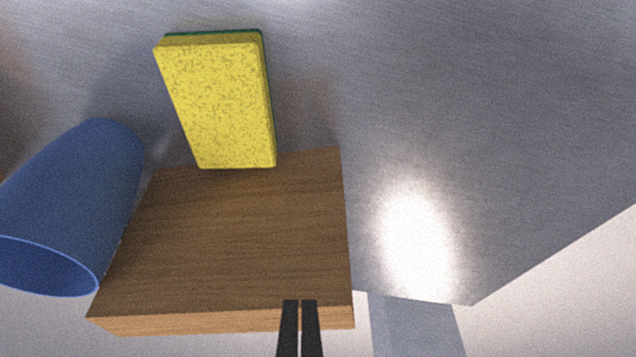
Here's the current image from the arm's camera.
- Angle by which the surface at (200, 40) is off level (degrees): 90
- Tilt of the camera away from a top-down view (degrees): 45
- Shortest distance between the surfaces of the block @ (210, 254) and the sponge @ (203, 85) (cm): 0.5
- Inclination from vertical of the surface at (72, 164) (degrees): 5
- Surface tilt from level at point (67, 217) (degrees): 89
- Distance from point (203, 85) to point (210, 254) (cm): 12.2
